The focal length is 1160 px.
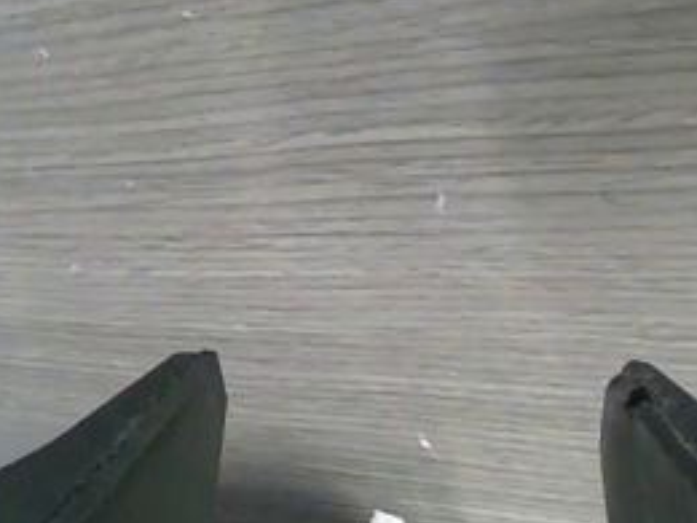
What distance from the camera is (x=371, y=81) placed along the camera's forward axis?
22.2 cm

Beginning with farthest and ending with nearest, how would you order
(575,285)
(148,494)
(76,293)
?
(76,293)
(575,285)
(148,494)

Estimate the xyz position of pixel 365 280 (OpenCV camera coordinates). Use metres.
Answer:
(0.004, 0.004, 0.240)

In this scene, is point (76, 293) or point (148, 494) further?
point (76, 293)

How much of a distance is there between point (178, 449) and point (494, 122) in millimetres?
105

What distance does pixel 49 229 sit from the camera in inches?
11.29

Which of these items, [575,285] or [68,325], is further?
[68,325]

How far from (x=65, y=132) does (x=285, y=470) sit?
9.3 centimetres

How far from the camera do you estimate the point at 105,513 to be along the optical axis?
99mm

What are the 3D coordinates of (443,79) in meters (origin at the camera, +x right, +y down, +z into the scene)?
(0.018, -0.034, 0.213)

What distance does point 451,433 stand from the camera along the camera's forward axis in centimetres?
24.3

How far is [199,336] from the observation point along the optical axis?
0.896 feet

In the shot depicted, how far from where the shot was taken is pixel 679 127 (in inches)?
7.56

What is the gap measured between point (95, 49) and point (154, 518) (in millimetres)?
162

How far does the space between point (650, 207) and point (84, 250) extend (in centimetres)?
14.3

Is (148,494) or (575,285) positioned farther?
(575,285)

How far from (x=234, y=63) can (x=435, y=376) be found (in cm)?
7.6

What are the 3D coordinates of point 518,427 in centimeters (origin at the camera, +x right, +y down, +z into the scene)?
(3.5, 3.3, 23.3)

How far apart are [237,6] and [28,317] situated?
0.376 feet

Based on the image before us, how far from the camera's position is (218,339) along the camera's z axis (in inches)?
10.62

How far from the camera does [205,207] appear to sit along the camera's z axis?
257 mm

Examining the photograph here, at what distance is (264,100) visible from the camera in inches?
9.33

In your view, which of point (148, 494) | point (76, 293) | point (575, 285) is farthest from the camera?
point (76, 293)
